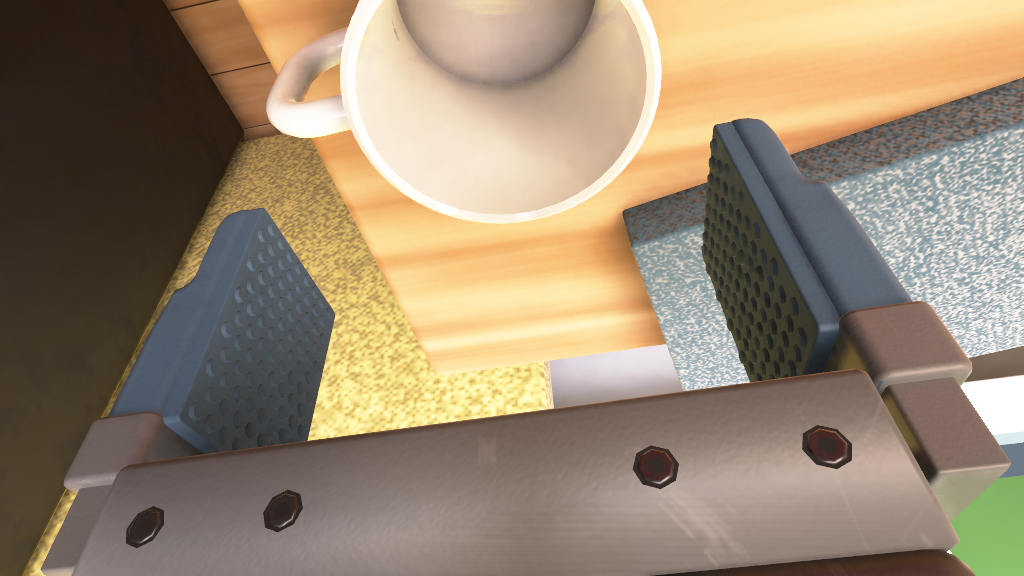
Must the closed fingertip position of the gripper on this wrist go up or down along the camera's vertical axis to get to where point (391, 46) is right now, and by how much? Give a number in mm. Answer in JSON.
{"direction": "up", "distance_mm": 75}

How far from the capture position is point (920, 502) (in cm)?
5.4

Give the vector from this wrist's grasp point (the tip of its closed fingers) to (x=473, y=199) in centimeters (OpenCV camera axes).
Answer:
(-1.0, -1.8, 6.4)

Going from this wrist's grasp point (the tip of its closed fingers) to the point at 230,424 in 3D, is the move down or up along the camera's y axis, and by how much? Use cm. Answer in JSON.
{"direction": "down", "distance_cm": 3.7}

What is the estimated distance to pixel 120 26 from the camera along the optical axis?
2.565 feet

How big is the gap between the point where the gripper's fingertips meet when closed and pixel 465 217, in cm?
6.1

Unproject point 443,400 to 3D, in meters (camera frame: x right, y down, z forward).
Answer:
(-0.072, 0.119, 0.593)

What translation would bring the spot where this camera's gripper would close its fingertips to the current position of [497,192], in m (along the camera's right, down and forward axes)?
(-0.002, -0.021, 0.068)

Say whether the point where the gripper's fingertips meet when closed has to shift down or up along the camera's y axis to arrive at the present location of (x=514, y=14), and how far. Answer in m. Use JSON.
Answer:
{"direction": "up", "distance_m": 0.096}

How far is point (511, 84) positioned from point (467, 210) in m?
0.086

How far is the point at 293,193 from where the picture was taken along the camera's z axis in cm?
90.6

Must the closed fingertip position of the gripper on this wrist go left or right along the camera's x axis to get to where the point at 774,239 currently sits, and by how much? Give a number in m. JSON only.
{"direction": "right", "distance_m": 0.045}

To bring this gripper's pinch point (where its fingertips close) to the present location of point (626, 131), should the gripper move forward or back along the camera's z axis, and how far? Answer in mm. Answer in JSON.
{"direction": "forward", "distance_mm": 44}

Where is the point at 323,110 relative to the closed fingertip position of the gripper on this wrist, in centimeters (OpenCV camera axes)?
(-5.4, -4.2, 4.2)

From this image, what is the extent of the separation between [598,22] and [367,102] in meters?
0.100

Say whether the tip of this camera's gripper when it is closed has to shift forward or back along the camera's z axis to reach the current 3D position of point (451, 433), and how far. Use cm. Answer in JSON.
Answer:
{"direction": "back", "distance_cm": 6.2}

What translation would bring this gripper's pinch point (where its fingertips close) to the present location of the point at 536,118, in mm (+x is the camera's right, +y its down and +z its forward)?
(13, -55, 94)

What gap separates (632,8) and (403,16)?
0.116 m

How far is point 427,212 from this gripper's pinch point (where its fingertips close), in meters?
0.182

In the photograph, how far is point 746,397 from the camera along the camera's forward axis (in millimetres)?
64
